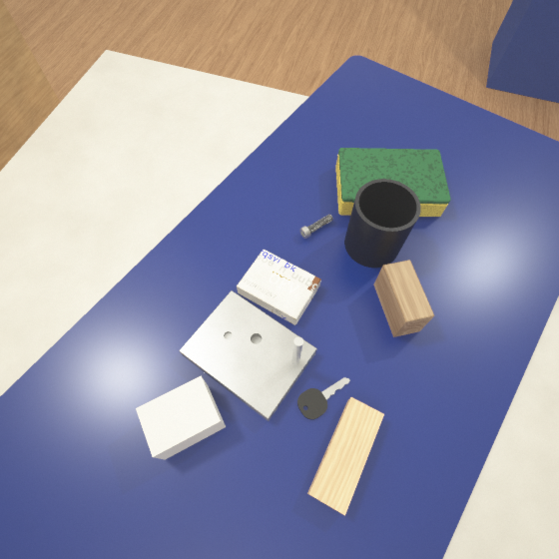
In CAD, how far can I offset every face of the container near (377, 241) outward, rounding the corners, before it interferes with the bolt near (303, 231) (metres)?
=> 0.019
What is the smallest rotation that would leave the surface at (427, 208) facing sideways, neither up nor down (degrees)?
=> 1
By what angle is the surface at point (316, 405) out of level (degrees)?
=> 0
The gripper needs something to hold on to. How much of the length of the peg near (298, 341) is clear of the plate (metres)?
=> 0.053
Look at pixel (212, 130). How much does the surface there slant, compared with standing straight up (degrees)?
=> 90
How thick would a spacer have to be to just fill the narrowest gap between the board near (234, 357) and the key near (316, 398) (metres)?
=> 0.009
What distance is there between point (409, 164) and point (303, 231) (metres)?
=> 0.137
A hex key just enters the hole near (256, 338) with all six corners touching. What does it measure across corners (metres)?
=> 0.010
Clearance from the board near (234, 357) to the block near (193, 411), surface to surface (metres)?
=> 0.007
